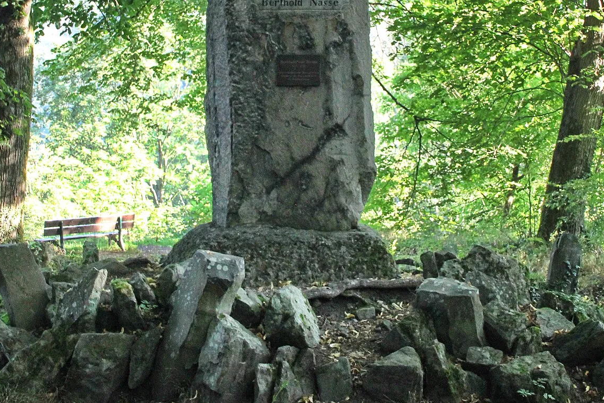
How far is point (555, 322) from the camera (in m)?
5.34
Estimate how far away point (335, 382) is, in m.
4.49
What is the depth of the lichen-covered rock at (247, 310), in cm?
489.5
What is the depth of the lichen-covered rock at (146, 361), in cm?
464.1
